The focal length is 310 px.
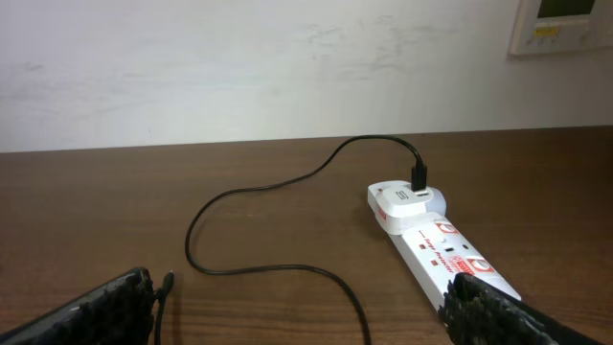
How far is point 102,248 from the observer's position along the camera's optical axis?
1.235 ft

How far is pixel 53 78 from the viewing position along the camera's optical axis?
0.59 meters

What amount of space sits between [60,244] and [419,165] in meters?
0.45

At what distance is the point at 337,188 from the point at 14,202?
20.14 inches

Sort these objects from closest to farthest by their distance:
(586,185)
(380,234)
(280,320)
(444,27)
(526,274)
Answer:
(280,320) → (526,274) → (380,234) → (586,185) → (444,27)

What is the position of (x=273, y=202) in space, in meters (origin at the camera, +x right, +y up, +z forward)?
(-0.042, -0.044, 0.436)

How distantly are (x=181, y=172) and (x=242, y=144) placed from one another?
13.9 cm

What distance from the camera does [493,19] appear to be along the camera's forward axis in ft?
1.68

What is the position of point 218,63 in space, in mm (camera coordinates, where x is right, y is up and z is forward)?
(-155, 196, 566)

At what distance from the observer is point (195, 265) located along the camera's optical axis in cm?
33.8

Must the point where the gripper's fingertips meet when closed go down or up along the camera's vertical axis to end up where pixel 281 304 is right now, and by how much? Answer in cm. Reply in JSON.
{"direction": "down", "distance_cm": 8.9}

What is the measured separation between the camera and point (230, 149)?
1.995ft

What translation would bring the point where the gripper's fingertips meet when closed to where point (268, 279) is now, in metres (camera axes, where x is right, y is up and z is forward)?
(-0.035, -0.075, 0.221)

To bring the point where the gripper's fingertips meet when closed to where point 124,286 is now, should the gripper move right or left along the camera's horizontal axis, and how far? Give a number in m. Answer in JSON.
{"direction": "left", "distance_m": 0.047}

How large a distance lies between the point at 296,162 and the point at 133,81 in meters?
0.35

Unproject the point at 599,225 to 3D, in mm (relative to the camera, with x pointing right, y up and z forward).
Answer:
(334, -61, 349)

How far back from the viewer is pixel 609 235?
1.101 ft

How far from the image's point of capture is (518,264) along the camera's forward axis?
0.31m

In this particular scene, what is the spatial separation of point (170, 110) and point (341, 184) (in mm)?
379

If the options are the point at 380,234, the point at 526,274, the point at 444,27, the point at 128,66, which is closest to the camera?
the point at 526,274

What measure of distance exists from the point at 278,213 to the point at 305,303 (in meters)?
0.15

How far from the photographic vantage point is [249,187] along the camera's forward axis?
1.568 ft

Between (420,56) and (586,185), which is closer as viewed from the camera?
(586,185)

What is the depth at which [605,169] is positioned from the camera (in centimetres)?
45.2

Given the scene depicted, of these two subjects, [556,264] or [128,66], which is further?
[128,66]

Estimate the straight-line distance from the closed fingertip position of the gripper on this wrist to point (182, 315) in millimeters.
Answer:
242

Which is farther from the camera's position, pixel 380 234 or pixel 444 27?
pixel 444 27
